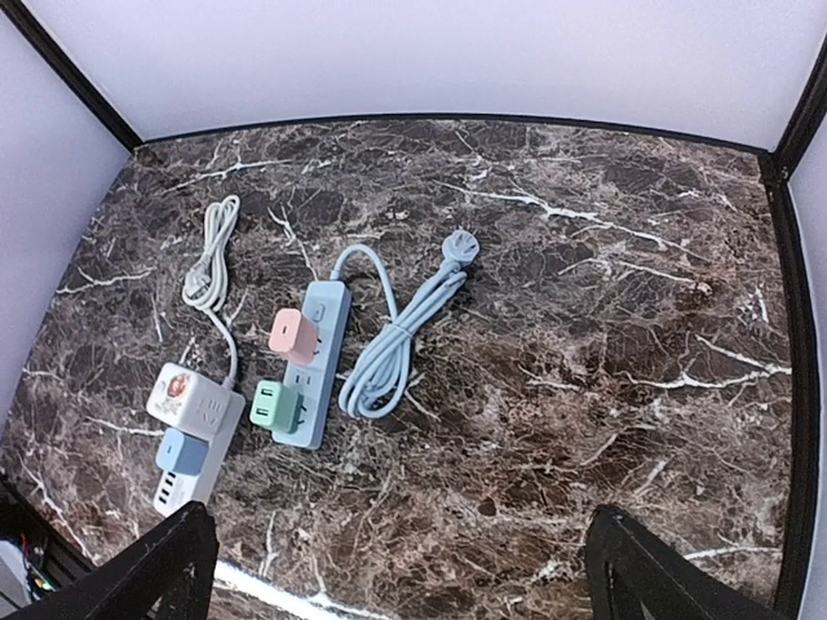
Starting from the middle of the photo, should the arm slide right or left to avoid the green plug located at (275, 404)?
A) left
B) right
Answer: B)
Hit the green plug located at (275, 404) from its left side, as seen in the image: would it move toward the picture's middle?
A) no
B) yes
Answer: B)
